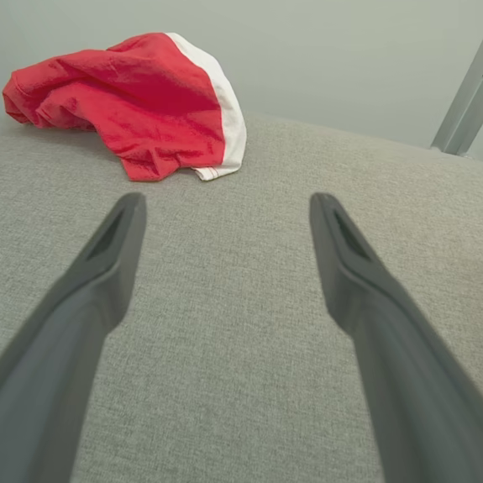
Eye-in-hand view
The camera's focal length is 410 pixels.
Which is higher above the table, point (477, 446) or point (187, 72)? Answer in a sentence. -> Of point (477, 446) and point (187, 72), point (477, 446) is higher.
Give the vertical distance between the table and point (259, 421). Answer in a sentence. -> Measured up from the table, point (259, 421) is at 0 cm.
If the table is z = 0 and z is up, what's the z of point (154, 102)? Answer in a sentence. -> Measured up from the table, point (154, 102) is at 4 cm.
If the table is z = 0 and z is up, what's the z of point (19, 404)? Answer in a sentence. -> Point (19, 404) is 16 cm above the table.
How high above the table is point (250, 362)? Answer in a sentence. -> Relative to the table, the height of point (250, 362) is 0 cm.
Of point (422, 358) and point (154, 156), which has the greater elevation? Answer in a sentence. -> The one that's higher is point (422, 358).
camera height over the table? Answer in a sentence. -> The camera is 23 cm above the table.
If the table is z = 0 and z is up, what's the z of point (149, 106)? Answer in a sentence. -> Measured up from the table, point (149, 106) is at 3 cm.
